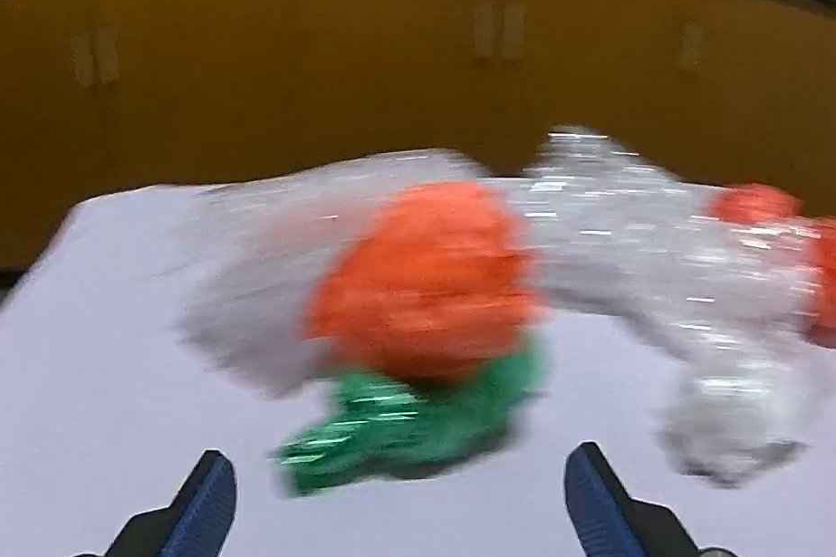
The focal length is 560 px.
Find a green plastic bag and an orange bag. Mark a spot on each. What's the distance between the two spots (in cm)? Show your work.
Green plastic bag: pixel (386, 423), depth ~ 19.5 cm
Orange bag: pixel (431, 296), depth ~ 17.1 cm
Offset in the image plane ~ 4.7 cm
Depth offset = 19.5 - 17.1 = 2.4 cm
Distance = sqrt(offset in the image plane**2 + depth offset**2) = sqrt(4.7**2 + 2.4**2) = 5.3 cm
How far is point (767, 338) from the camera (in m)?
0.256
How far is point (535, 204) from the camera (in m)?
0.288
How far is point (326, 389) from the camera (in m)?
0.251
